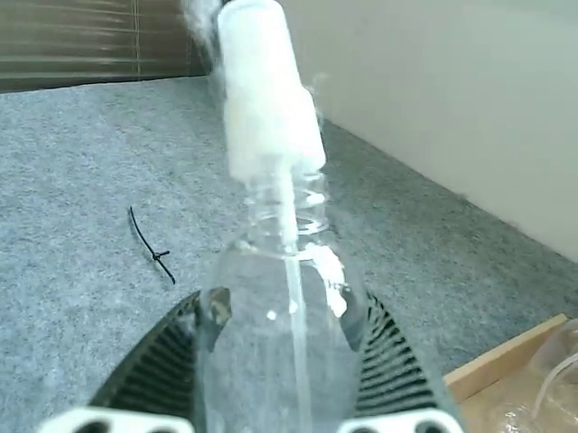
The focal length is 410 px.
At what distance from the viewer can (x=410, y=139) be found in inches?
20.71

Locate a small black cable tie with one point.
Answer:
[156, 256]

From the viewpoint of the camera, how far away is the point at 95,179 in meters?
0.399

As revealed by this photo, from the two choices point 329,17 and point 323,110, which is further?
point 323,110

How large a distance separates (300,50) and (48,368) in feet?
1.782

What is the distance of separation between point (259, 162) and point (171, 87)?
605 millimetres

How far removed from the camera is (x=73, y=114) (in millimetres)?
503

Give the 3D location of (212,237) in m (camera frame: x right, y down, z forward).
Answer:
(-0.076, 0.018, 0.356)

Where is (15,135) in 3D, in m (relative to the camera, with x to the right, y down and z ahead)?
(-0.307, -0.088, 0.441)

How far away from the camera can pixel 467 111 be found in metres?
0.462

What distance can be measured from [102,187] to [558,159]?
44.8 cm

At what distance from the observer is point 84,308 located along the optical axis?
0.905ft

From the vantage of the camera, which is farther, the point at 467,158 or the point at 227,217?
the point at 467,158

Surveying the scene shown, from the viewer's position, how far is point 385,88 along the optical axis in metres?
0.534

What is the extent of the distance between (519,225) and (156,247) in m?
0.379

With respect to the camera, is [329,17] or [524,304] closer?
[524,304]

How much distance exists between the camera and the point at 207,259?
1.094 feet

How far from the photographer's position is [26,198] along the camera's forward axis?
359 millimetres
